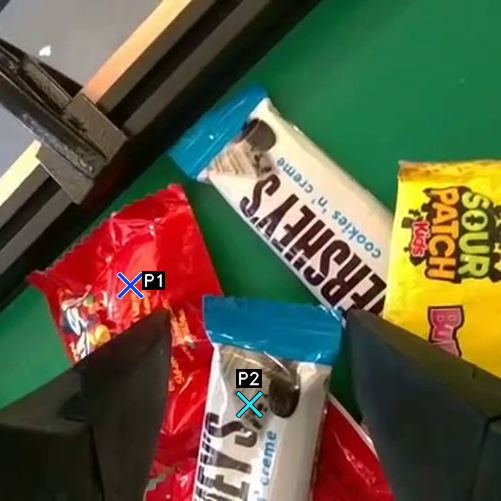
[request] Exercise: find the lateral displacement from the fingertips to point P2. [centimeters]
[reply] Left 0.3 cm.
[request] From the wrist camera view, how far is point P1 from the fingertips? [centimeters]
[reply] 5.0 cm.
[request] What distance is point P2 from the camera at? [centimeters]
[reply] 11.2 cm.
